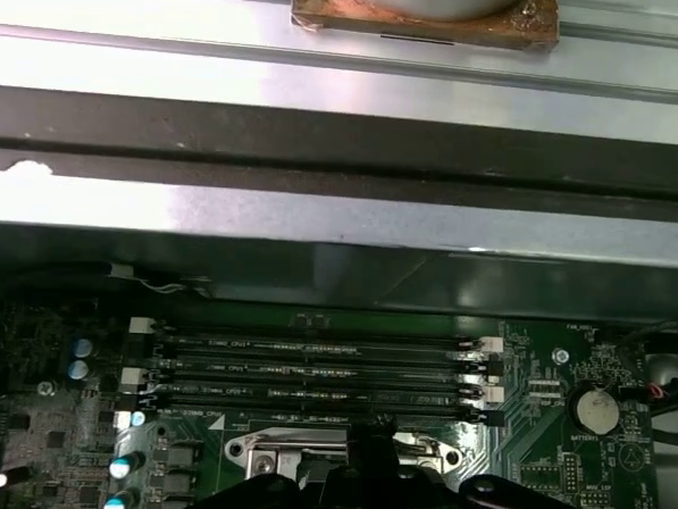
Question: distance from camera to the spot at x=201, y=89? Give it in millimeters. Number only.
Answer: 245

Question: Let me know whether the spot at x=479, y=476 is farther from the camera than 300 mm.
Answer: no

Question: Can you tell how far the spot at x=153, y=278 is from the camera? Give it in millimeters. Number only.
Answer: 175

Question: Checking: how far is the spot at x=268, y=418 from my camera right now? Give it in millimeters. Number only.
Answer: 195

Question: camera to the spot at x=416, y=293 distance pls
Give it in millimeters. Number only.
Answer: 165

